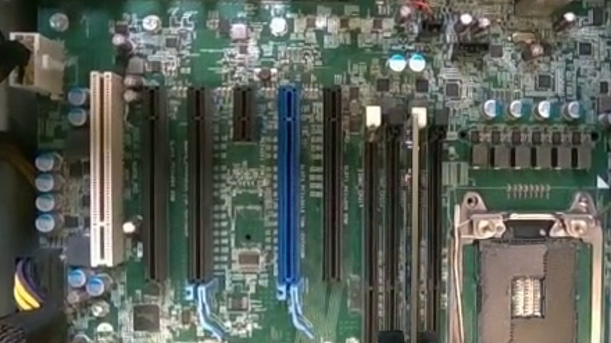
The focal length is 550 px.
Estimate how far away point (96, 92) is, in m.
0.238
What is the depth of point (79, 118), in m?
0.244
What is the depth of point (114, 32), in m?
0.252
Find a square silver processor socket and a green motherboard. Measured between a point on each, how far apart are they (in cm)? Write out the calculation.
Square silver processor socket: at (529, 293), depth ≈ 26.7 cm
Green motherboard: at (242, 50), depth ≈ 25.7 cm
Difference across the image ≈ 18.1 cm
Depth difference = 26.7 − 25.7 = 1.0 cm
Straight-line distance = √(difference across the image² + depth difference²) = √(18.1² + 1.0²) = 18.1 cm
